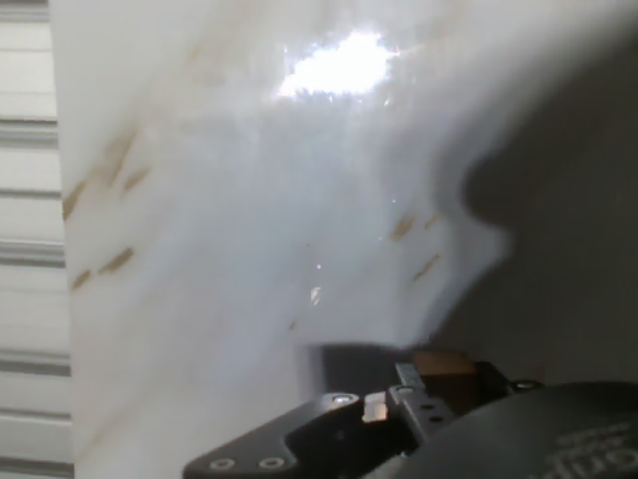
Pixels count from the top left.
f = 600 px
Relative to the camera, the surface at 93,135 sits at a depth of 22.3cm.
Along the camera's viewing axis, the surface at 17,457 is 25.3cm out.
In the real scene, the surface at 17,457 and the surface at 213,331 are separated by 10.2cm, point to point.
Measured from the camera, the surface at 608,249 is 20.7cm away.
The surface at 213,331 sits 23.1cm from the camera.
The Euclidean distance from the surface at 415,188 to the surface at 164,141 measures 9.2cm.
